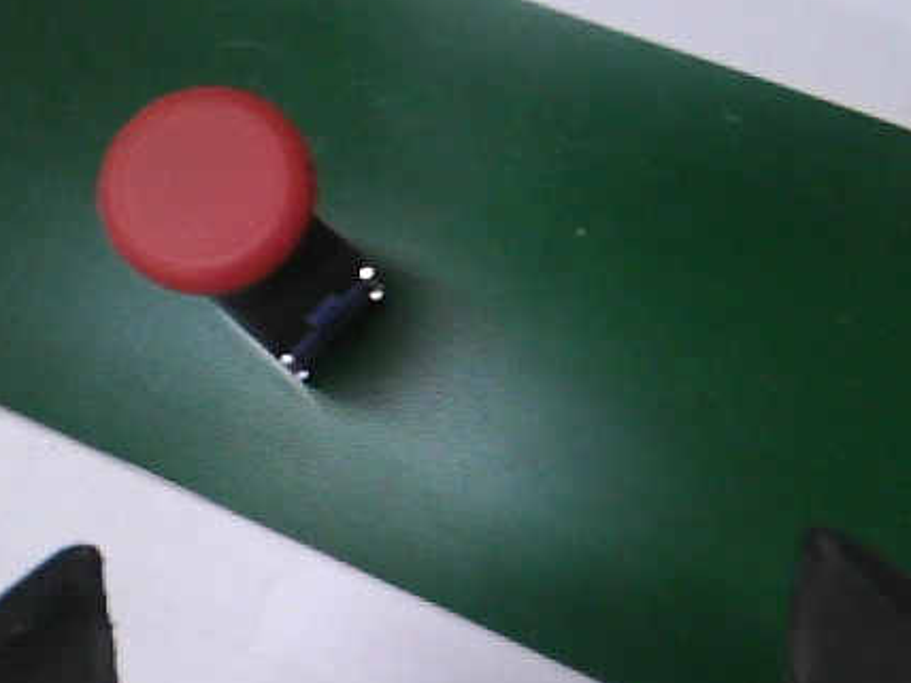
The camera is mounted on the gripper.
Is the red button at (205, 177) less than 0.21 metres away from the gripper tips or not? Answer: yes
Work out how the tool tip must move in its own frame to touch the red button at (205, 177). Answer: left: 0.042 metres, then up: 0.035 metres, then forward: 0.069 metres
